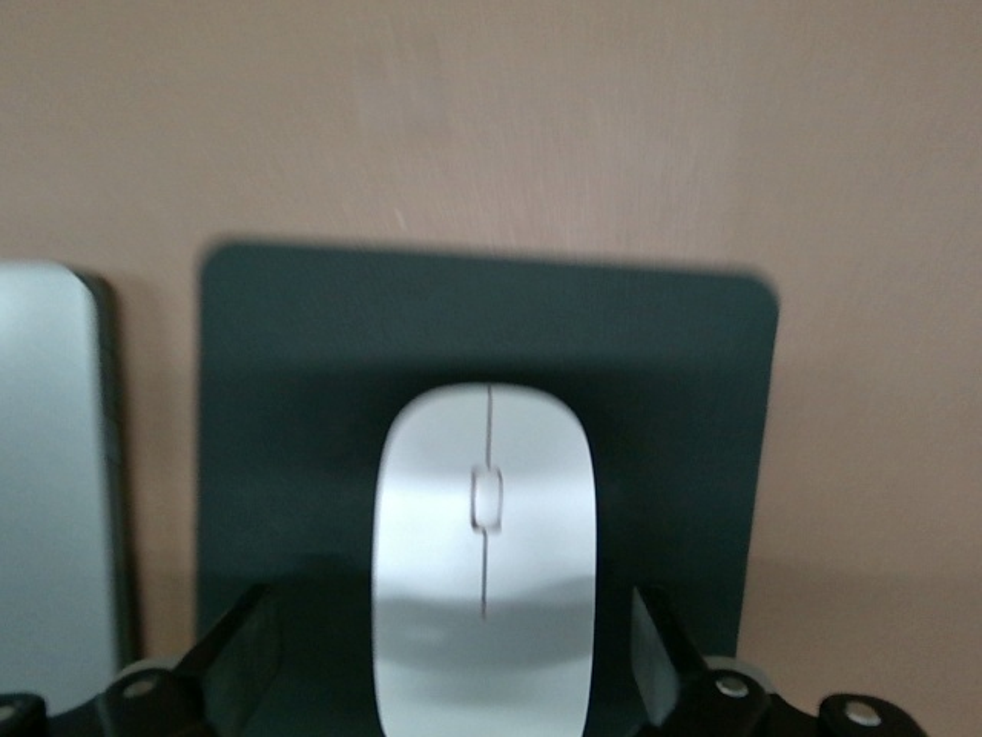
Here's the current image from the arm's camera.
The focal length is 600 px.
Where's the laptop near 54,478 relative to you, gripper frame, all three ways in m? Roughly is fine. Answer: 0.11 metres left; 0.03 metres up; 0.00 metres forward
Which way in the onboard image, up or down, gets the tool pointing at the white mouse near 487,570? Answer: Up
